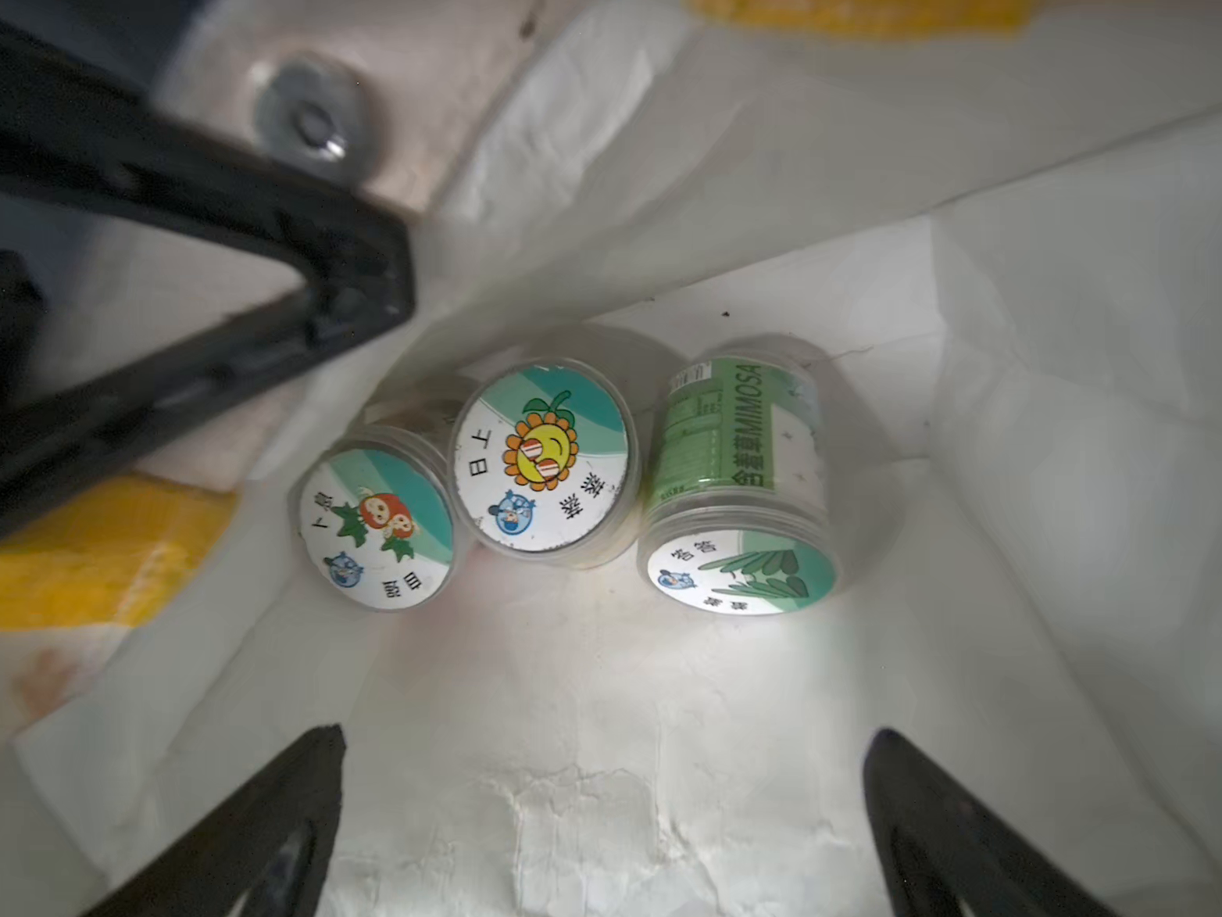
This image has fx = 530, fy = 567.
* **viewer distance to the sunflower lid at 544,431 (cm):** 20.9
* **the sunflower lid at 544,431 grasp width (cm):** 7.5
